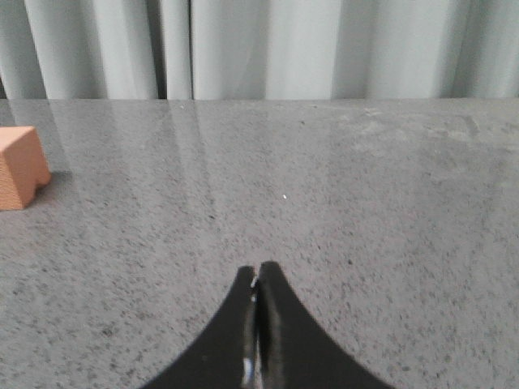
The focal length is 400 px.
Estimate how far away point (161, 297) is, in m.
0.267
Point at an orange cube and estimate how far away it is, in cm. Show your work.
Position in the image: (20, 166)
Edges: (25, 126), (25, 207)
Apparent span = 207 − 126 = 81 px
Physical span ≈ 7.7 cm
Depth = focal length × physical span / apparent span = 400 × 7.7 / 81 = 38.0 cm
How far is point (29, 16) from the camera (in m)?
0.628
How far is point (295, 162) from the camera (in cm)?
44.8
